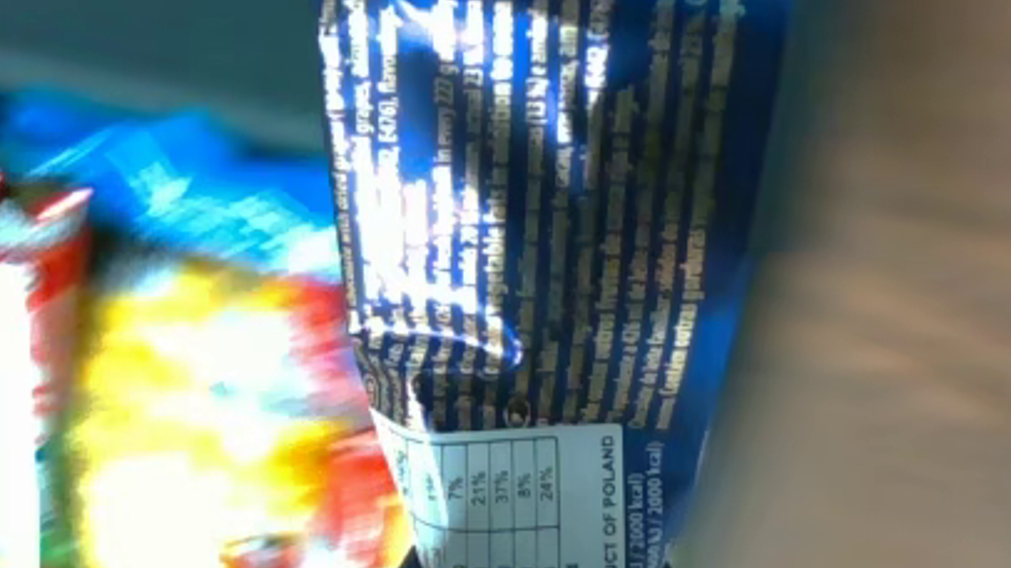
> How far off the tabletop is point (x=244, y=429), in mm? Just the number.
40
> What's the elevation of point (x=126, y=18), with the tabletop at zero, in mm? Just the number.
73
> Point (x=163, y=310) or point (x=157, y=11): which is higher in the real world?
point (x=157, y=11)
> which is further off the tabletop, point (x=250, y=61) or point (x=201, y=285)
point (x=250, y=61)
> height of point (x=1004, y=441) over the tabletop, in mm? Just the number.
0
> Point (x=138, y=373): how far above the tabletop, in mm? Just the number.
45
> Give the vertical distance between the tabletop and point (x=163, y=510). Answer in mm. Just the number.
48
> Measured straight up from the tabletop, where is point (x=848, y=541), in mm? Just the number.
0
